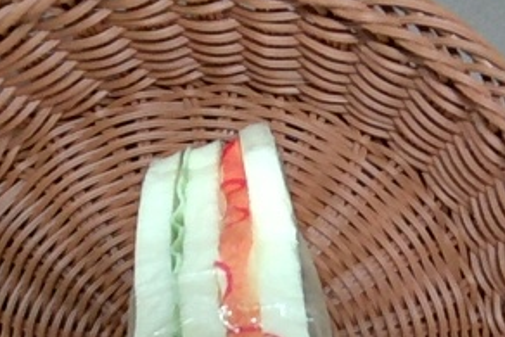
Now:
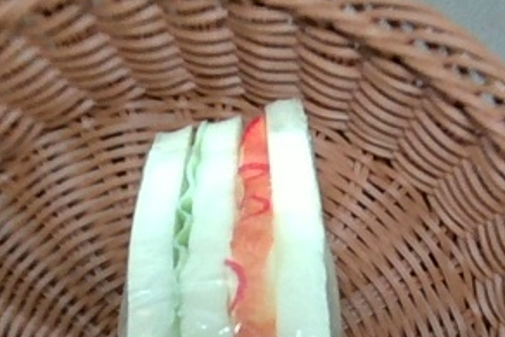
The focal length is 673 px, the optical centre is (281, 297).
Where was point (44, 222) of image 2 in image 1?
[61, 206]
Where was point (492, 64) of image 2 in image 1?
[478, 44]
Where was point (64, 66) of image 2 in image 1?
[80, 58]
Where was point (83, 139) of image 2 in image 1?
[97, 127]
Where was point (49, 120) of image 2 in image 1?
[65, 110]
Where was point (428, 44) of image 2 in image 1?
[419, 27]
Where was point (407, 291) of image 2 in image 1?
[406, 262]
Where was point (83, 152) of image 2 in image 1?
[98, 140]
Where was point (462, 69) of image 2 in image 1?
[452, 50]
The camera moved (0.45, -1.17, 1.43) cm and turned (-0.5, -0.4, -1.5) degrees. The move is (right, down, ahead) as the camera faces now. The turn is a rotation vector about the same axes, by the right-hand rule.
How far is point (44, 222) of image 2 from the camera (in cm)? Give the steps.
In image 1: (61, 206)
Lens distortion: small
Corrected for the turn = (61, 206) rotated by (0.5, 0.4, 1.5) degrees = (68, 195)
Disparity in y = 195 − 222 = -27 px
Pixels from centre = 195 − 297 = -102 px
Depth = (focal length × move down − pixels from centre × move ahead) ÷ disparity = (673 × (-1.17) − (-102) × 1.43) ÷ (-27) = (-787.41 − (-145.86)) ÷ (-27) = -641.55 ÷ (-27) = 23.8 cm
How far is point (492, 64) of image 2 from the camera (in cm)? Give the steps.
In image 1: (478, 44)
Lens distortion: small
Corrected for the turn = (478, 44) rotated by (0.5, 0.4, 1.5) degrees = (490, 42)
Disparity in y = 42 − 64 = -22 px
Pixels from centre = 42 − 297 = -255 px
Depth = (focal length × move down − pixels from centre × move ahead) ÷ disparity = (673 × (-1.17) − (-255) × 1.43) ÷ (-22) = (-787.41 − (-364.65)) ÷ (-22) = -422.76 ÷ (-22) = 19.2 cm
